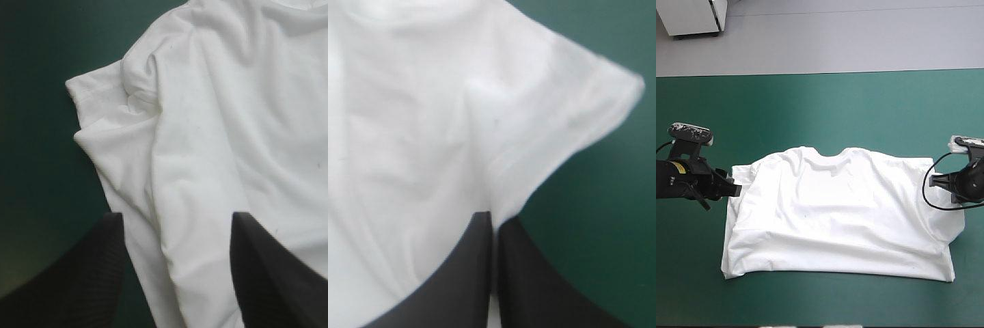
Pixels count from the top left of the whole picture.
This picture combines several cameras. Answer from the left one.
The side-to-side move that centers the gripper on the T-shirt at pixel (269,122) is 8.8 centimeters right.
